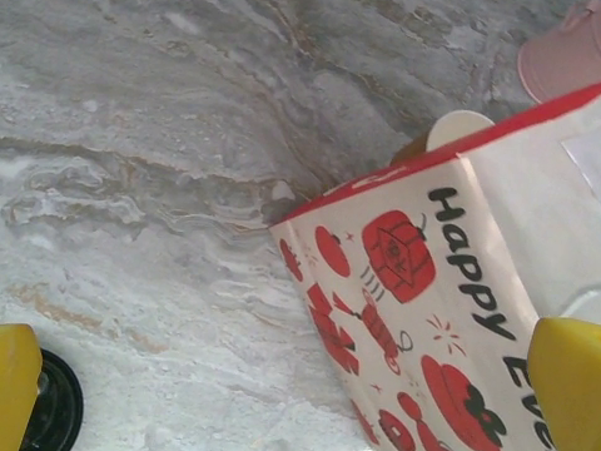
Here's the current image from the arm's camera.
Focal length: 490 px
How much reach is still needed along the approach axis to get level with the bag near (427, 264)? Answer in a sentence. Along the gripper's pointing direction, the bag near (427, 264) lies ahead of the fingertips by 120 mm.
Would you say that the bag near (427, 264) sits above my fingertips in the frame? Yes.
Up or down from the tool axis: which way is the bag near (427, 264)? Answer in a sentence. In gripper coordinates, the vertical direction toward the bag near (427, 264) is down.
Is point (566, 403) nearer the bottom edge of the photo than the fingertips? Yes.
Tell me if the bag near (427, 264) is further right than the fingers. Yes
